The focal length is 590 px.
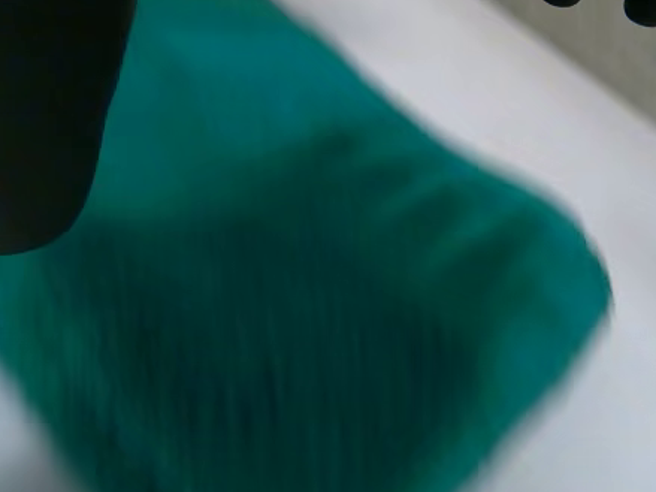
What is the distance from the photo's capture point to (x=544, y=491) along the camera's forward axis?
181mm

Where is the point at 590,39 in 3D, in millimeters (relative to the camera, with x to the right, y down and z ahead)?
(291, -228, 615)

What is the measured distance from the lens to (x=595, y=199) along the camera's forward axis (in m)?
0.36

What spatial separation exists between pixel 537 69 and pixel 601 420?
0.42 m

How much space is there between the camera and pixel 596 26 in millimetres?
608

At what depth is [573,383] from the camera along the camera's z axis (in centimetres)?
22.2

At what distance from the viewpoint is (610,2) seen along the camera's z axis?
592mm

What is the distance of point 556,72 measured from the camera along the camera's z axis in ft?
1.89

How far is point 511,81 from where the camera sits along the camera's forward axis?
47.7 centimetres

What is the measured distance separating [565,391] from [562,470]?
0.116 ft

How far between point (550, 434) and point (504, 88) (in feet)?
1.05

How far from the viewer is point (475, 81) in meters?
0.43

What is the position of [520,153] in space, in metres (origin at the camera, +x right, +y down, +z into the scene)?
(0.124, -0.059, 0.366)

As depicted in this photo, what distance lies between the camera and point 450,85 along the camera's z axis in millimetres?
403

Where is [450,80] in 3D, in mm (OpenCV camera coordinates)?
(88, -119, 411)
